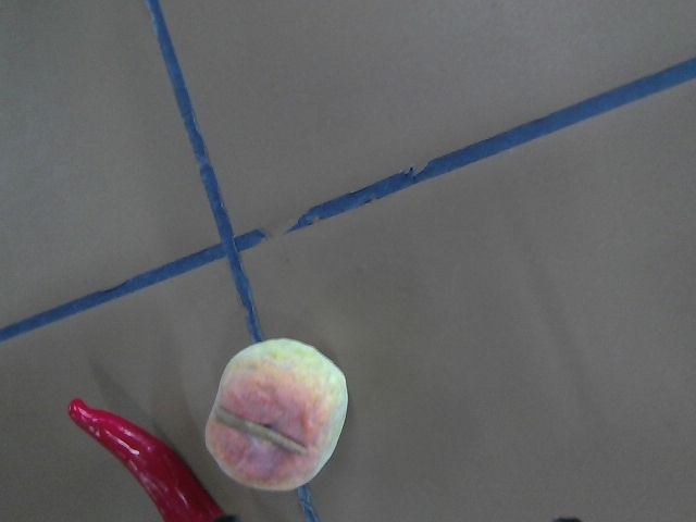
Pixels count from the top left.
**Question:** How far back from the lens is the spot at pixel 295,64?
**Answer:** ~32.2 centimetres

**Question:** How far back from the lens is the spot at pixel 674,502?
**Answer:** ~26.2 centimetres

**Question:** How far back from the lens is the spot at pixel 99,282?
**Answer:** ~36.6 centimetres

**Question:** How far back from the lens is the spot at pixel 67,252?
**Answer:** ~37.5 centimetres

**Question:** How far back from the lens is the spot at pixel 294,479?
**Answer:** ~26.0 centimetres

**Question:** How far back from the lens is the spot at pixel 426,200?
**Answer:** ~29.8 centimetres

